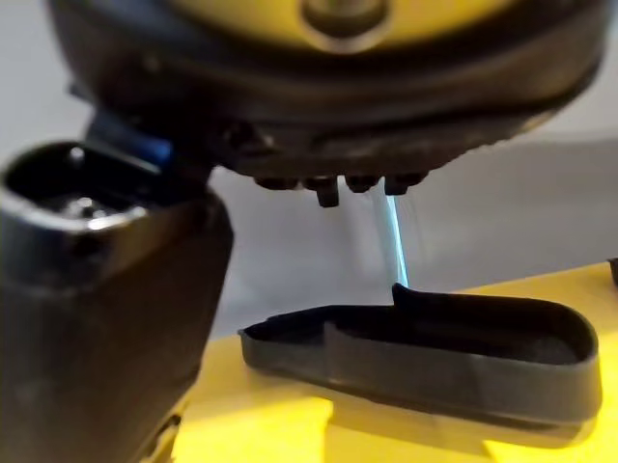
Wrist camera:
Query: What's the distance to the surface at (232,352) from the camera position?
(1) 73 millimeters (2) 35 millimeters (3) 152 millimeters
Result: (3)
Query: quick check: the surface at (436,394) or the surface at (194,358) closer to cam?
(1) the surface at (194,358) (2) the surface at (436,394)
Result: (1)
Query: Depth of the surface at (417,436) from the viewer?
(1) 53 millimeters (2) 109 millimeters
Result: (2)
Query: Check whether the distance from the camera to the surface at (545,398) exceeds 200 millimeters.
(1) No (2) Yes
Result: (1)
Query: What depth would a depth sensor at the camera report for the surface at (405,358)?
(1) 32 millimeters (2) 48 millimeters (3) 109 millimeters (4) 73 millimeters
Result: (3)
